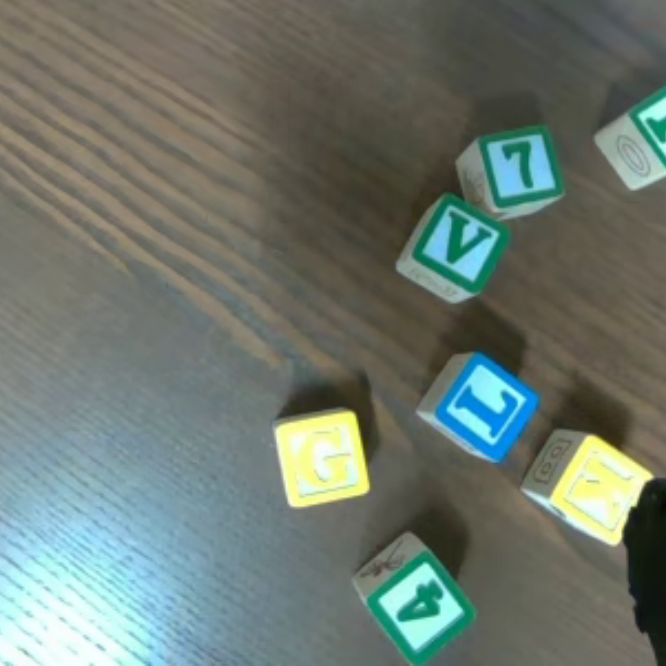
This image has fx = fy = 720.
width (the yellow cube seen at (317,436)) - 3.0cm
